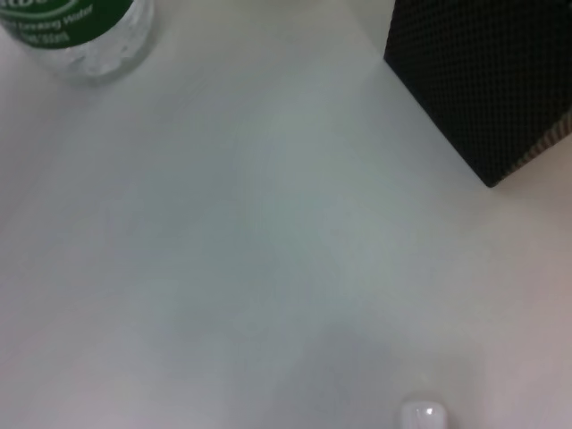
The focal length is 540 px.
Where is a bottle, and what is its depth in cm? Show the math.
Location: (84, 39)
Edges: (19, 41), (146, 41)
Span in pixels = 146 - 19 = 127 px
Real span: about 4.8 cm
Distance = focal length * real span / span in pixels = 540 * 4.8 / 127 = 20.4 cm
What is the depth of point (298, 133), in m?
0.223
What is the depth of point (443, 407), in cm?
19.2
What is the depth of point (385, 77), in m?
0.228
